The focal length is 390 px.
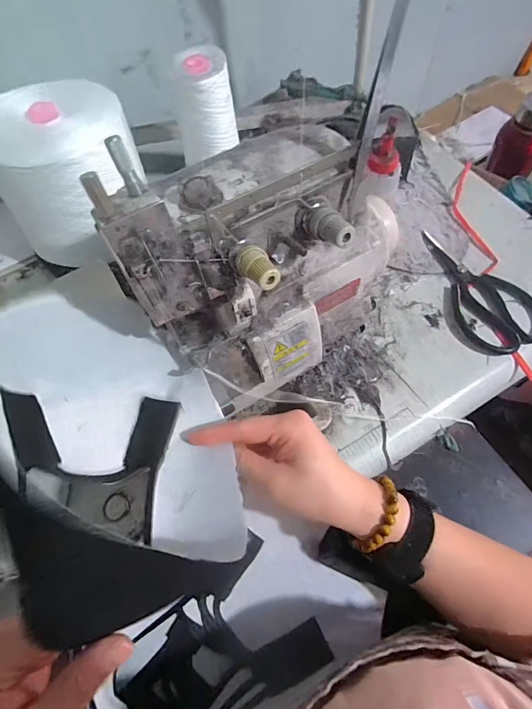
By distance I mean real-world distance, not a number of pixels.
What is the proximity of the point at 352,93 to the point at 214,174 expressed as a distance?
41.7cm

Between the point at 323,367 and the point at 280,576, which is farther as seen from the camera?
the point at 323,367

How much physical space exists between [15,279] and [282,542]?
0.496 metres

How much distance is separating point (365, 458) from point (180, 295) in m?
0.258

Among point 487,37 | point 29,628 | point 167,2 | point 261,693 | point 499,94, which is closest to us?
point 29,628

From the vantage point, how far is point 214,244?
0.283 m

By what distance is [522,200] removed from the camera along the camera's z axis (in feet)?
1.882

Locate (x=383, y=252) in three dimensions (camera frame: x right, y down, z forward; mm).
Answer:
(123, -107, 414)

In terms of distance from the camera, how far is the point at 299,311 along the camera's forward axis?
0.370 meters

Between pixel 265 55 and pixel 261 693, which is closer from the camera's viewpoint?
pixel 261 693

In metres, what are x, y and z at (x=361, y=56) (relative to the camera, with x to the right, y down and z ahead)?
(0.135, -0.421, 0.551)

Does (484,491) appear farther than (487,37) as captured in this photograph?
No

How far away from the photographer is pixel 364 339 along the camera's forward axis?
468mm

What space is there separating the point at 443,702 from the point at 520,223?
21.74 inches

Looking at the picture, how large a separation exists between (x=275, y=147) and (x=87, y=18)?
0.444 m

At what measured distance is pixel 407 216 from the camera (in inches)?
21.36

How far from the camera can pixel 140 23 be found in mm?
572

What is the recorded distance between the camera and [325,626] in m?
0.328

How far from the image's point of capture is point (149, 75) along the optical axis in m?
0.618

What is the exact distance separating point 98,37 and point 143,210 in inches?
19.58

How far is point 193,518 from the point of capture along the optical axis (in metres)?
0.271

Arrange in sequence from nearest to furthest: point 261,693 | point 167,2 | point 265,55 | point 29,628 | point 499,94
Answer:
1. point 29,628
2. point 261,693
3. point 167,2
4. point 265,55
5. point 499,94

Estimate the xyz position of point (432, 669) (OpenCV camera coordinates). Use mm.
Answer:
(96, 182, 229)
